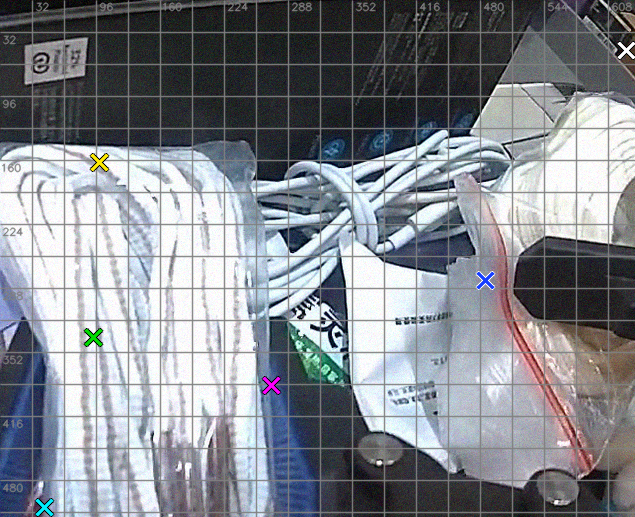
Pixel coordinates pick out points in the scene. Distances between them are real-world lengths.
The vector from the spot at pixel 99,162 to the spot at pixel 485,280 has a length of 3.6 in.
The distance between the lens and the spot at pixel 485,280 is 5.6 in.
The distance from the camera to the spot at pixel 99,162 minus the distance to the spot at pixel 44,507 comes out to 1.2 in.
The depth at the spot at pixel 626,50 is 48.6 in.
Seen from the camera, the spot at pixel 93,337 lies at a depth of 3.7 in.
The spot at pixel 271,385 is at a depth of 4.0 in.
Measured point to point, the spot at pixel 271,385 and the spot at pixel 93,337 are 1.2 in apart.
